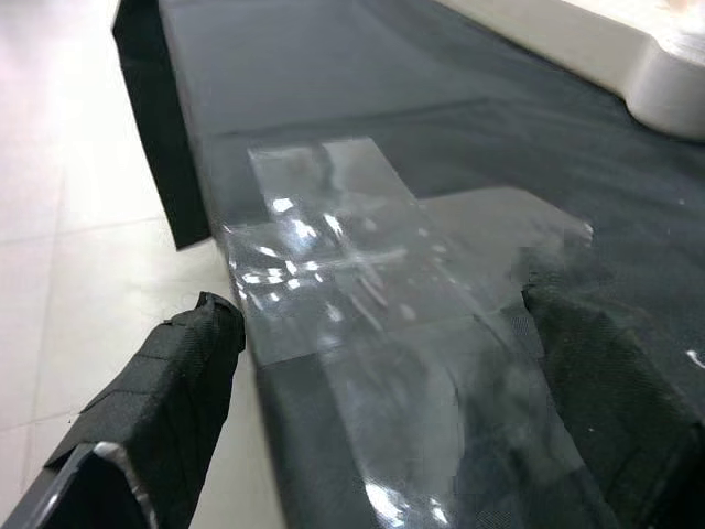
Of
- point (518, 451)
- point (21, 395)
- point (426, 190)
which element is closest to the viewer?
point (518, 451)

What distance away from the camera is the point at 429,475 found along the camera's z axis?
105 mm

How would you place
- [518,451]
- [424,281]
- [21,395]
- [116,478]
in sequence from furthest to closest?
[21,395] → [424,281] → [518,451] → [116,478]

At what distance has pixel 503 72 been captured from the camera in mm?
286

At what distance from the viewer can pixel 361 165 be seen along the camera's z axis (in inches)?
8.06

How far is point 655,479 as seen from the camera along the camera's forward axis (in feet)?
0.204

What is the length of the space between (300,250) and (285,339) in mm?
41

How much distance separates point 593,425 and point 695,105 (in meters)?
0.223

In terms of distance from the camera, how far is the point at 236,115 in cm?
23.1

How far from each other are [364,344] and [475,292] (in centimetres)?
4.3

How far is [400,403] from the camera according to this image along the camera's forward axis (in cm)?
11.8

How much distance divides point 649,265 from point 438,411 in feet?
0.348

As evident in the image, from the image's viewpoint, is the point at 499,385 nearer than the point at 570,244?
Yes

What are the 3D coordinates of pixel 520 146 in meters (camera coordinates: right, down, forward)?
(0.085, -0.063, 0.222)

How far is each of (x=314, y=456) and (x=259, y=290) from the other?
0.058m

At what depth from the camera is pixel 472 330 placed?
0.136 m

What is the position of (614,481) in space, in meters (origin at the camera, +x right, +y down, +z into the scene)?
(0.042, 0.034, 0.070)

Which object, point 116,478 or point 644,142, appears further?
point 644,142

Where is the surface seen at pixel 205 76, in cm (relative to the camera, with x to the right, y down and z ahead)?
(-8.7, -11.5, 26.1)

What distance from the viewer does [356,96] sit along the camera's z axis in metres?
0.252

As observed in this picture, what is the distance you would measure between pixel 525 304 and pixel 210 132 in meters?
0.178

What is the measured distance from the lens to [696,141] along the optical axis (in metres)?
0.229

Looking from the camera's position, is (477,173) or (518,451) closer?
(518,451)
